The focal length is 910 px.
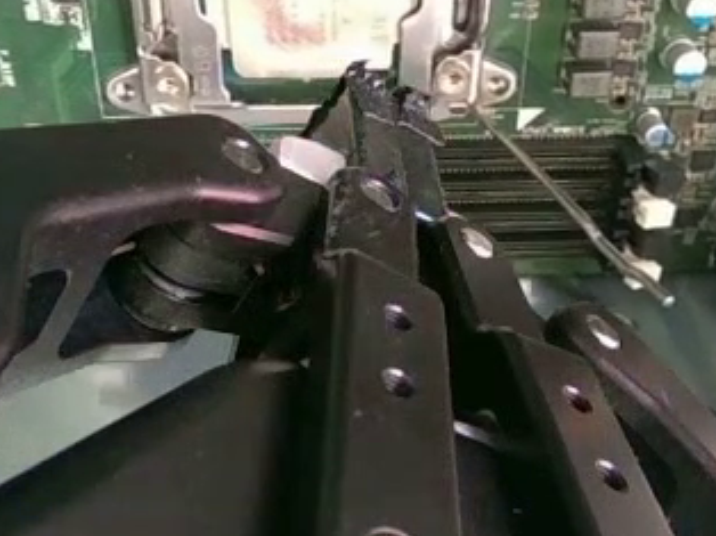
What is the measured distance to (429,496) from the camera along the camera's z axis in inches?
2.86

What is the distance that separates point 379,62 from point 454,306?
0.376 feet

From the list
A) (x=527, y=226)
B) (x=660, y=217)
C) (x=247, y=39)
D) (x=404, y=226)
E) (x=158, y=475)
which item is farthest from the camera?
(x=527, y=226)

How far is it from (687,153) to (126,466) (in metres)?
0.208

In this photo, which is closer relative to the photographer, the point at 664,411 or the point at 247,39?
the point at 664,411

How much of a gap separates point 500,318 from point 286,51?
12.0 cm

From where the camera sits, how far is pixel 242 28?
20.5cm

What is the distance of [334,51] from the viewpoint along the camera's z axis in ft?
0.690

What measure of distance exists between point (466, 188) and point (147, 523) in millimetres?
187

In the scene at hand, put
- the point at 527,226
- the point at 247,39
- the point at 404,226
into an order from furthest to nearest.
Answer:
1. the point at 527,226
2. the point at 247,39
3. the point at 404,226

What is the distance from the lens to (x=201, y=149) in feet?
0.350

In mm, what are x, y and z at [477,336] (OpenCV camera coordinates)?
(14, 8, 105)

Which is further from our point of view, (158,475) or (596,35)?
(596,35)

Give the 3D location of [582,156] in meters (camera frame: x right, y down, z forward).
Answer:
(0.059, -0.030, 0.239)

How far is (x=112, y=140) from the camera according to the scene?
9.9 centimetres

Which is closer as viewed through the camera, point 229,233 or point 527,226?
point 229,233

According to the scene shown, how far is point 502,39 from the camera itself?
22.0cm

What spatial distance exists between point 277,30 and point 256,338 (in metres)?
0.114

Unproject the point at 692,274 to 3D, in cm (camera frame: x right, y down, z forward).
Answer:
(9.7, 0.2, 27.0)

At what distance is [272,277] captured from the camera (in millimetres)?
113

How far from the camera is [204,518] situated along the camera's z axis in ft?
0.227

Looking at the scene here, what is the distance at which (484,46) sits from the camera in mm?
220
